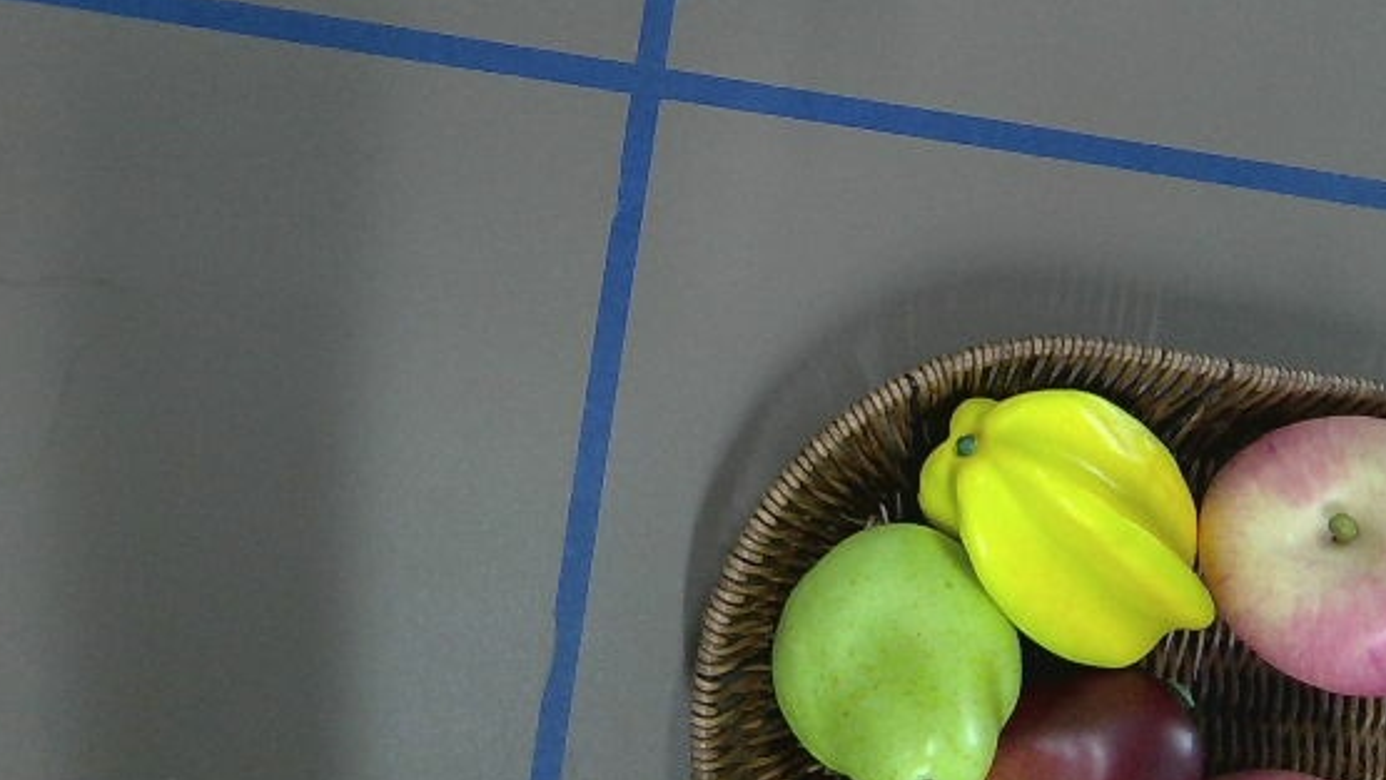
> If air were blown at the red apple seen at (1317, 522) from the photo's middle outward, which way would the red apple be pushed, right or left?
right
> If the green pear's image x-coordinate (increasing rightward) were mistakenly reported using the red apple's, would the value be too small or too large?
too large
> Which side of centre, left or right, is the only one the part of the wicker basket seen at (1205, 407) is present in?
right
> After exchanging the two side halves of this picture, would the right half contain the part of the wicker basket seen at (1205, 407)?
no
